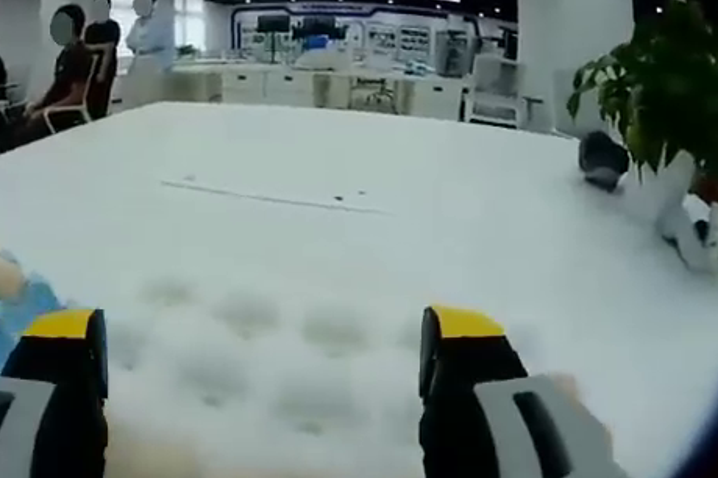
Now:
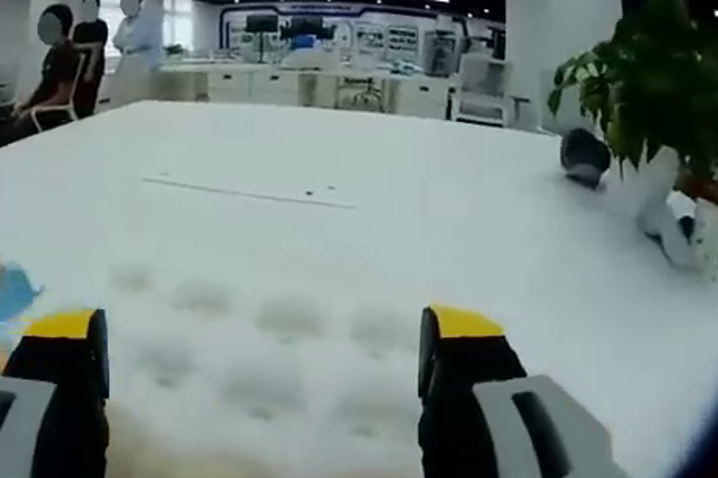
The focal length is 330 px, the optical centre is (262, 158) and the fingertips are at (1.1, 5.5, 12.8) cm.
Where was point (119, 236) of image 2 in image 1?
[142, 244]
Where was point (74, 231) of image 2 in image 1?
[95, 239]
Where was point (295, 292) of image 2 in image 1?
[314, 298]
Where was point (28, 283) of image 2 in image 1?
[54, 297]
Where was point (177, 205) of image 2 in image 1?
[198, 211]
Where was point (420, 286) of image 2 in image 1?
[436, 289]
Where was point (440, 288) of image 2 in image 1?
[459, 292]
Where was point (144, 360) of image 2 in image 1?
[166, 370]
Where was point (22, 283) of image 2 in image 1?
[47, 297]
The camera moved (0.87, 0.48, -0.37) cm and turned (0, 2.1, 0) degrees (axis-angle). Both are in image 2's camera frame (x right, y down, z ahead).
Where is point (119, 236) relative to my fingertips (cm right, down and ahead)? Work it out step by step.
Same point in image 1: (142, 244)
Lens distortion: too large to triangulate
Depth ≈ 29.3 cm
Right of the camera ≈ -14.0 cm
Down from the camera ≈ 7.6 cm
Offset = (right, down, depth) - fingertips = (-14.0, 7.6, 29.3) - (1.1, 5.5, 12.8) = (-15.1, 2.1, 16.5) cm
Between the fingers? no
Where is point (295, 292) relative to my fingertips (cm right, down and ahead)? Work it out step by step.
Same point in image 1: (314, 298)
Lens distortion: too large to triangulate
Depth ≈ 22.7 cm
Right of the camera ≈ 2.4 cm
Down from the camera ≈ 9.8 cm
Offset = (right, down, depth) - fingertips = (2.4, 9.8, 22.7) - (1.1, 5.5, 12.8) = (1.3, 4.3, 9.9) cm
Between the fingers? no
